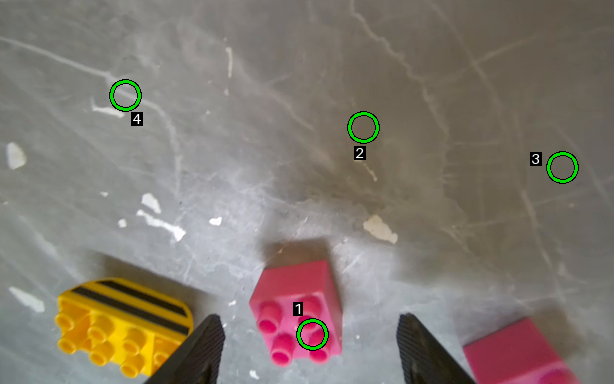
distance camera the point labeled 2 90 mm.
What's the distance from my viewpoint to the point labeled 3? 86 mm.
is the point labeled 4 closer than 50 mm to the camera No.
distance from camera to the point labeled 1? 101 mm.
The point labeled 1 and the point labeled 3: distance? 107 mm.
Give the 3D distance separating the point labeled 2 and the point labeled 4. 94 mm.
